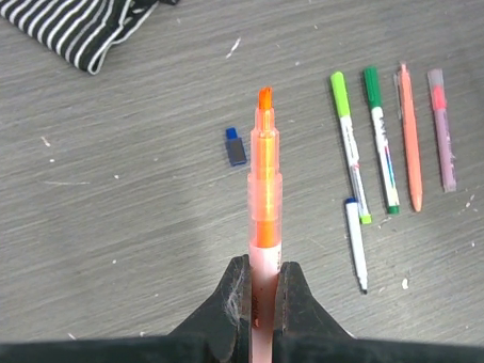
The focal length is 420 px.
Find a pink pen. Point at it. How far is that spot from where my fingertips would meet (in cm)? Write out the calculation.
Where the fingertips would meet: pixel (259, 265), depth ≈ 14.9 cm
Pink pen: pixel (439, 103), depth ≈ 39.9 cm
Ahead = object depth − fingertip depth = 39.9 − 14.9 = 25.0 cm
Right of the fingertips ≈ 16.9 cm
Down from the fingertips ≈ -12.7 cm
Straight-line distance = √(ahead² + right² + down²) = √(25.0² + 16.9² + (-12.7)²) = 32.7 cm
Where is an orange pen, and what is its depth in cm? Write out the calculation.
Location: (404, 84)
Edges: (400, 64), (420, 210)
Size in the image = √((420 − 400)² + (210 − 64)²) = 147 px
Real size ≈ 14.2 cm
Depth = focal length × real size ÷ size in the image = 420 × 14.2 ÷ 147 = 40.6 cm
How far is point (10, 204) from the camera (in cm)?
34.7
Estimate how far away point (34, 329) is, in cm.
33.9
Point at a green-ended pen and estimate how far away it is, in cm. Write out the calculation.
Location: (370, 72)
Edges: (369, 67), (395, 213)
Size in the image = √((395 − 369)² + (213 − 67)²) = 148 px
Real size ≈ 13.9 cm
Depth = focal length × real size ÷ size in the image = 420 × 13.9 ÷ 148 = 39.4 cm
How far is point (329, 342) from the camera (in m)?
0.036
